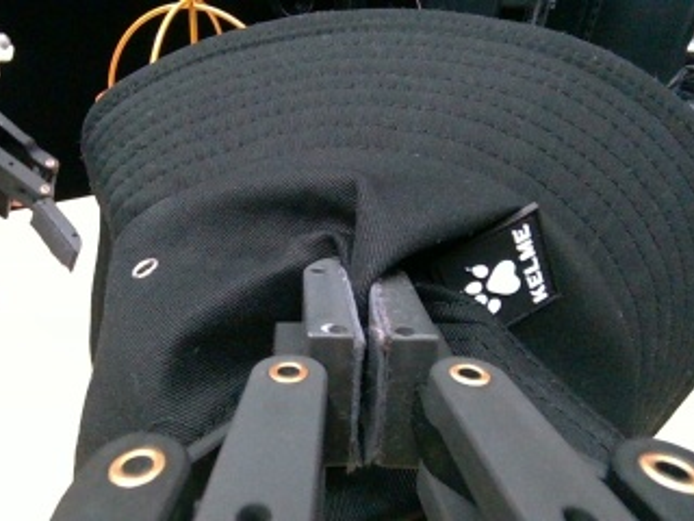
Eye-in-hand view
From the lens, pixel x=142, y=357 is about one hundred one millimetres away.
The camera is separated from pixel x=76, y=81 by one thousand one hundred thirty-one millimetres.
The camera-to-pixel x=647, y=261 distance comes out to one hundred seventy-two millimetres.
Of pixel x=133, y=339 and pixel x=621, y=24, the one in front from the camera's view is pixel x=133, y=339.
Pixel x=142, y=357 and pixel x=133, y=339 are nine millimetres apart.
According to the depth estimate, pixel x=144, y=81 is one hundred eighty-four millimetres from the camera.
